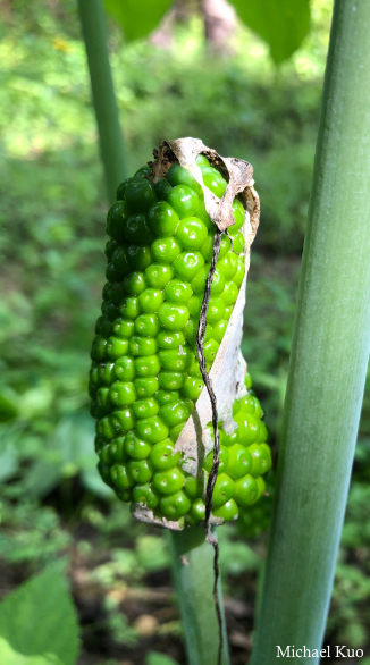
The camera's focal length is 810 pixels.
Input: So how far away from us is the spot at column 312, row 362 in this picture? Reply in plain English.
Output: The depth of the spot at column 312, row 362 is 12.2 cm.
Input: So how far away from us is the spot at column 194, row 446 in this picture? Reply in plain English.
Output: The depth of the spot at column 194, row 446 is 13.1 cm.
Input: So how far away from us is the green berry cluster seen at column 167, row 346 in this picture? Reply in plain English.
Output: The depth of the green berry cluster seen at column 167, row 346 is 12.8 cm.
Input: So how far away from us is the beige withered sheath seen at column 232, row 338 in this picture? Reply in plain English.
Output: The depth of the beige withered sheath seen at column 232, row 338 is 12.9 cm.
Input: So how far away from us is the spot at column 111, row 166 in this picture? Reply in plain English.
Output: The depth of the spot at column 111, row 166 is 15.0 cm.
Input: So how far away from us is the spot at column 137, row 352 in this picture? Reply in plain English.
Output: The depth of the spot at column 137, row 352 is 12.8 cm.
